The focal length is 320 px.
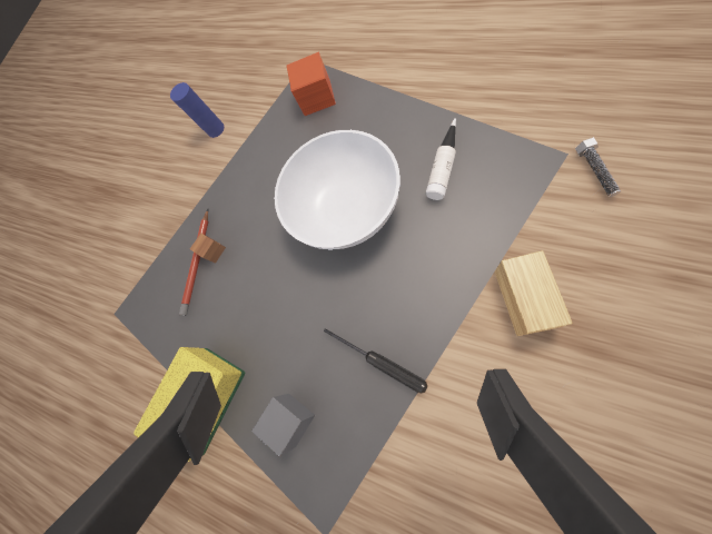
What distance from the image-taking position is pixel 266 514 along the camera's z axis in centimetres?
28.6

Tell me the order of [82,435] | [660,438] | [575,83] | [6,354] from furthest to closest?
[6,354] → [82,435] → [575,83] → [660,438]

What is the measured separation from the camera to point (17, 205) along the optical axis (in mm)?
496

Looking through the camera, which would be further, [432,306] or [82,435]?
[82,435]

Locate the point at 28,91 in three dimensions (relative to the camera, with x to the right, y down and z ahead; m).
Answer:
(-0.595, -0.318, 0.578)

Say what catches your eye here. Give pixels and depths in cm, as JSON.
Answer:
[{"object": "bolt", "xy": [597, 166], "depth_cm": 28.8}, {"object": "bowl", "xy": [337, 189], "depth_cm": 35.6}, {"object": "marker", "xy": [442, 166], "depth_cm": 31.6}, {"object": "pen", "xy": [193, 270], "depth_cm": 36.9}, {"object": "screwdriver", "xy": [389, 367], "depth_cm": 28.3}, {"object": "cube", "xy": [283, 424], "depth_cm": 27.0}]

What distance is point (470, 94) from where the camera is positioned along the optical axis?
13.93 inches

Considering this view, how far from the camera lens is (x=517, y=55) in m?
0.353

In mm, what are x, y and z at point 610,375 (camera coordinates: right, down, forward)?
(202, 86, 253)

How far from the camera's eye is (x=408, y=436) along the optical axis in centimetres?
27.6

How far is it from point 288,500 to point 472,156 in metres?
0.374

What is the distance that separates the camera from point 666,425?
23.6cm

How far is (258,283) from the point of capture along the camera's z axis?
352 millimetres

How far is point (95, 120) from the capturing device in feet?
1.662

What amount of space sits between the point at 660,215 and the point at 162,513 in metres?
0.533

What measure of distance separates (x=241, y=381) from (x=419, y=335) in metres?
0.186

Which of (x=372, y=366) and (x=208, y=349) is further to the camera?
(x=208, y=349)

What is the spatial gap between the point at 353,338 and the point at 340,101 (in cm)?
28.7
